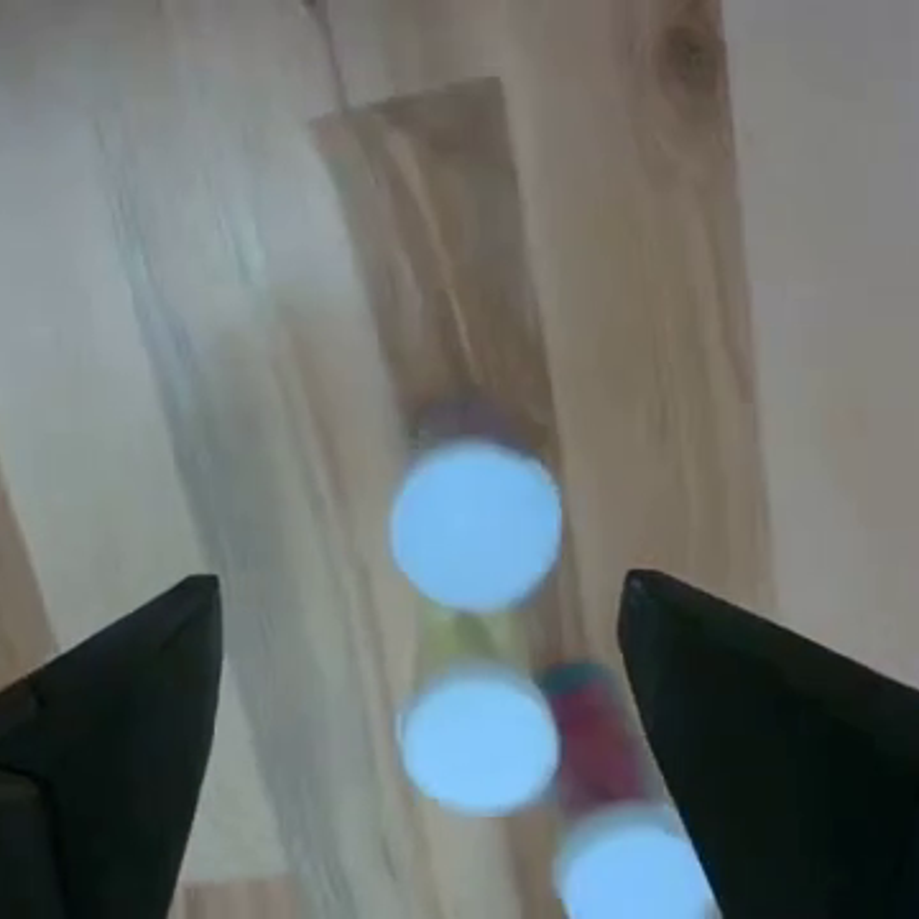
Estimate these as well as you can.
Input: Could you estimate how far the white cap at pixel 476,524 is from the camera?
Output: 4.9 inches.
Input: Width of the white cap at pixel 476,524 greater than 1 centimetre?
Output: Yes
